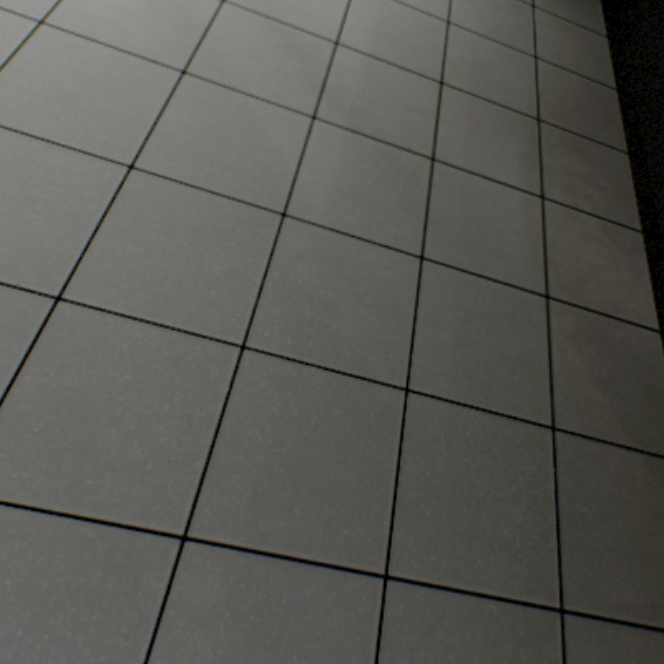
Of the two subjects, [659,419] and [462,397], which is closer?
[462,397]

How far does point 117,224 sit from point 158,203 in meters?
0.14

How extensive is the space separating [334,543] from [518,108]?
6.73 ft

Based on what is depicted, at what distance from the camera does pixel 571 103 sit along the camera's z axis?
2.49 m

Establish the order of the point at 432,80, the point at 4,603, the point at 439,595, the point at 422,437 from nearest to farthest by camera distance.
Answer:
1. the point at 4,603
2. the point at 439,595
3. the point at 422,437
4. the point at 432,80

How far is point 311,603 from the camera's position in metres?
1.33

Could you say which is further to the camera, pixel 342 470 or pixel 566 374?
pixel 566 374

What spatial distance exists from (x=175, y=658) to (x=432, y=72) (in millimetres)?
2315

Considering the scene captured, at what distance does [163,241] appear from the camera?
5.35 ft

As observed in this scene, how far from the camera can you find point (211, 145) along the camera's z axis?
1829 millimetres

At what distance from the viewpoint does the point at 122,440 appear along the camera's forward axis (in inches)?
54.2

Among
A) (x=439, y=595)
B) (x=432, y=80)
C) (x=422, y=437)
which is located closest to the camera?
(x=439, y=595)

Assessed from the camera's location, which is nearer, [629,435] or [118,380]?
[118,380]

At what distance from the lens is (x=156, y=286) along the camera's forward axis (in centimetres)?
156

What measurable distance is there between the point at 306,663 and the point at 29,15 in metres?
2.20

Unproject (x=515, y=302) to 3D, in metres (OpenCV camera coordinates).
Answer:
(0.66, -0.11, 1.86)

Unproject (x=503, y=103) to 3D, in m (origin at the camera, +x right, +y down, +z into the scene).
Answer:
(0.81, -1.08, 2.35)

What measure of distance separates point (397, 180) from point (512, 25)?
4.83 ft

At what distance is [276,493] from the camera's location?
1.41 meters

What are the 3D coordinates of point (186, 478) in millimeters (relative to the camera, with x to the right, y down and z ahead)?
(-348, 351, 1374)

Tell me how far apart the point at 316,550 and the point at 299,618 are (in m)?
0.15

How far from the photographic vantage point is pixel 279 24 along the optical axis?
219cm

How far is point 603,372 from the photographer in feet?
5.97
